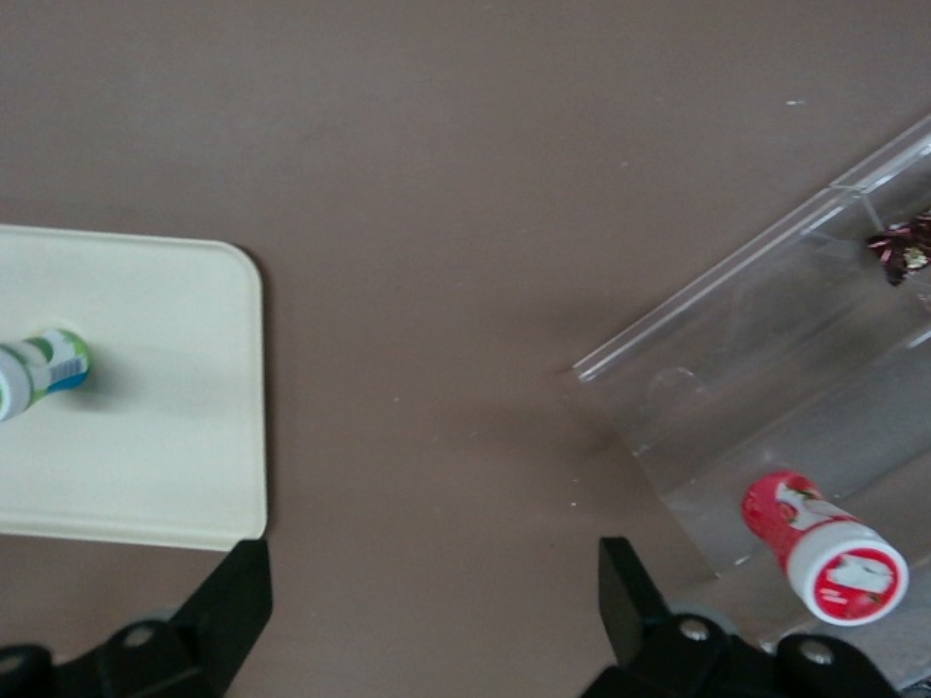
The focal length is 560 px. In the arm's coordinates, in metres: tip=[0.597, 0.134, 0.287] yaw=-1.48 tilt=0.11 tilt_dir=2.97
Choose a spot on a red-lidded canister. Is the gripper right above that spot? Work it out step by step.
Red-lidded canister: pixel (824, 548)
Where the gripper would land: (471, 329)
Error right in the image ≈ 0.192 m
Error up in the image ≈ -0.089 m
Image right, in the arm's axes = (cos(yaw), sin(yaw)) = (cos(-1.48), sin(-1.48)) = (0.091, -0.996)
Image up, in the arm's axes = (-sin(yaw), cos(yaw)) = (0.996, 0.091)
Move = error right · image right + error up · image up = 0.192 · (0.091, -0.996) + (-0.089) · (0.996, 0.091) = (-0.071, -0.199) m
Goal = tip + move = (0.597, 0.134) + (-0.071, -0.199) = (0.526, -0.065) m
Distance to move = √((-0.071)² + (-0.199)²) = 0.211 m
Lined up (within 0.02 m)? 0.211 ≥ 0.02, so no
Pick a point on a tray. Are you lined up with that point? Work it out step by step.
Tray: pixel (160, 451)
Where the gripper would land: (471, 329)
Error right in the image ≈ -0.267 m
Error up in the image ≈ -0.101 m
Image right, in the arm's axes = (cos(yaw), sin(yaw)) = (cos(-1.48), sin(-1.48)) = (0.091, -0.996)
Image up, in the arm's axes = (-sin(yaw), cos(yaw)) = (0.996, 0.091)
Move = error right · image right + error up · image up = -0.267 · (0.091, -0.996) + (-0.101) · (0.996, 0.091) = (-0.125, 0.257) m
Goal = tip + move = (0.597, 0.134) + (-0.125, 0.257) = (0.472, 0.391) m
Distance to move = √((-0.125)² + 0.257²) = 0.286 m
Lined up (within 0.02 m)? 0.286 ≥ 0.02, so no
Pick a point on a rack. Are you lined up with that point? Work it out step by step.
Rack: pixel (755, 393)
Where the gripper would land: (471, 329)
Error right in the image ≈ 0.228 m
Error up in the image ≈ -0.057 m
Image right, in the arm's axes = (cos(yaw), sin(yaw)) = (cos(-1.48), sin(-1.48)) = (0.091, -0.996)
Image up, in the arm's axes = (-sin(yaw), cos(yaw)) = (0.996, 0.091)
Move = error right · image right + error up · image up = 0.228 · (0.091, -0.996) + (-0.057) · (0.996, 0.091) = (-0.036, -0.232) m
Goal = tip + move = (0.597, 0.134) + (-0.036, -0.232) = (0.561, -0.098) m
Distance to move = √((-0.036)² + (-0.232)²) = 0.235 m
Lined up (within 0.02 m)? 0.235 ≥ 0.02, so no
